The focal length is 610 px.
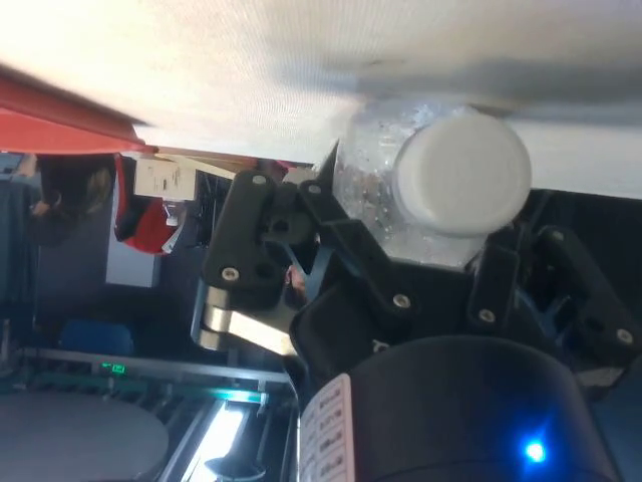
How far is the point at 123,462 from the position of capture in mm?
3488

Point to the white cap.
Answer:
(461, 172)

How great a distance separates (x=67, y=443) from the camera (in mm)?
3543

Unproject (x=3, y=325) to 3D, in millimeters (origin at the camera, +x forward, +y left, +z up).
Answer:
(4336, 2249, -520)

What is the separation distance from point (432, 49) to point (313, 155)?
453 millimetres

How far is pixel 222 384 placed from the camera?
457.1cm

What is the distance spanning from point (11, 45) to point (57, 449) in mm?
3730

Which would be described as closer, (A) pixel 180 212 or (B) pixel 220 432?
(A) pixel 180 212

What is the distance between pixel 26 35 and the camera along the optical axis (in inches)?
7.69

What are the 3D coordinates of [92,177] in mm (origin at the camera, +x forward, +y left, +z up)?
(2506, 939, 305)

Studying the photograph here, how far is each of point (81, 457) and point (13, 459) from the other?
346mm

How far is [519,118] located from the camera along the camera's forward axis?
0.847ft

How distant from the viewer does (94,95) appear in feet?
1.091

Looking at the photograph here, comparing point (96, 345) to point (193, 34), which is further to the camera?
point (96, 345)

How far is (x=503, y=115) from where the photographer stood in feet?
0.830

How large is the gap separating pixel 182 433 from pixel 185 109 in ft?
13.006

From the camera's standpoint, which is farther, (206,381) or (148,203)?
(206,381)

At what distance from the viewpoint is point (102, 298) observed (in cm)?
461.5
